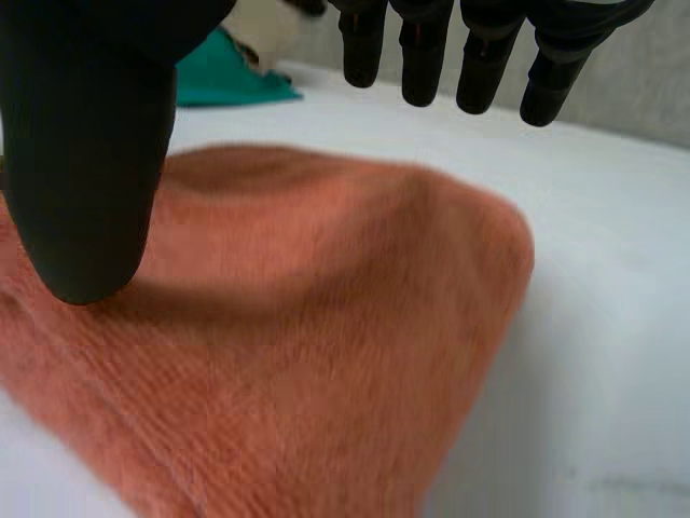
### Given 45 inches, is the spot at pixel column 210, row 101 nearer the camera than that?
yes

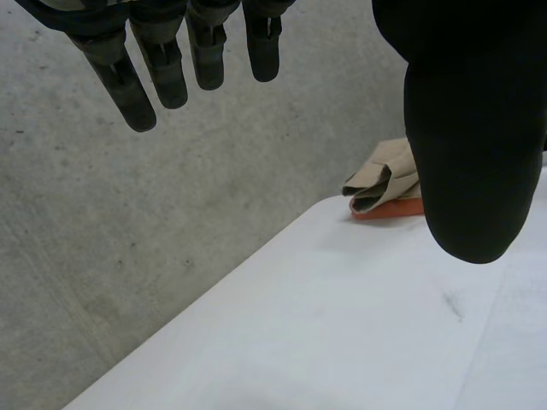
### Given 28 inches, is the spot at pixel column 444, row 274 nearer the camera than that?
yes

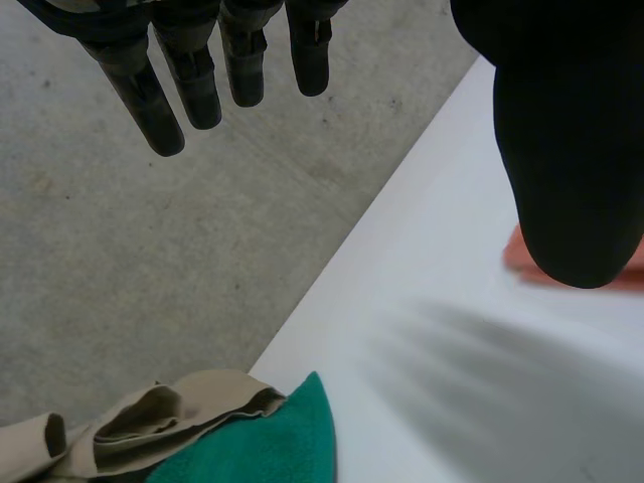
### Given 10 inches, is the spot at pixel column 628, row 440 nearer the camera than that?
yes

